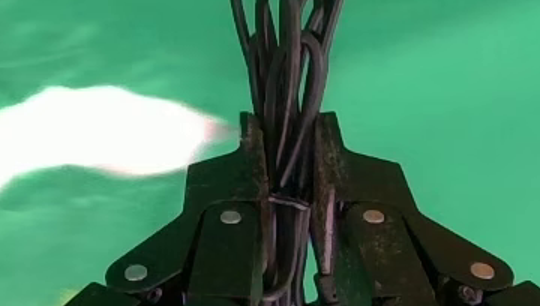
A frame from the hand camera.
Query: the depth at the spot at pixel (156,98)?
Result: 8.8 in
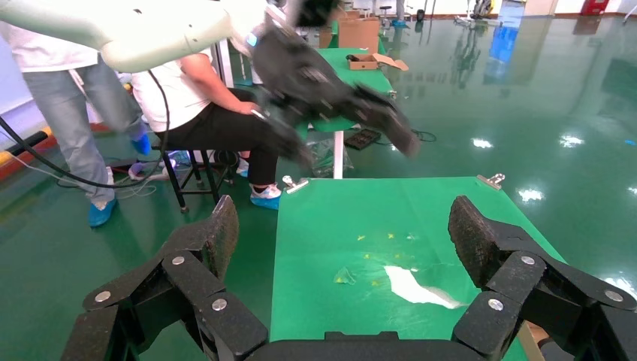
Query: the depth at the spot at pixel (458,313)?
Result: 22.5 in
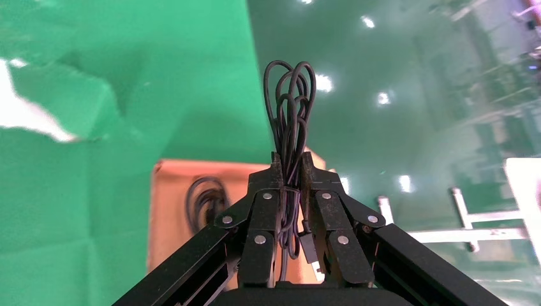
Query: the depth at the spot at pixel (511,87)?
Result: 129.6 in
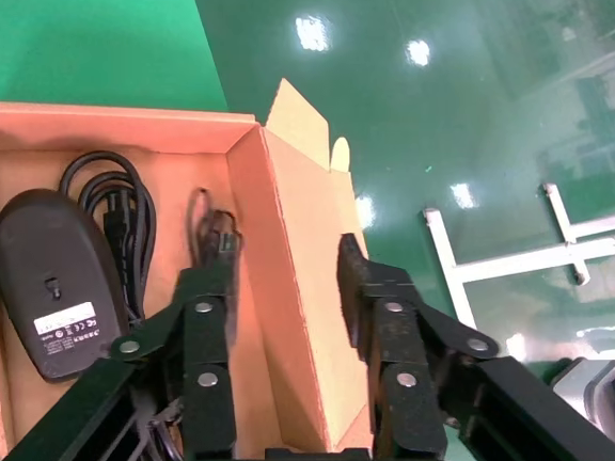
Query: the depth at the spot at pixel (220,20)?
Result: 55.4 in
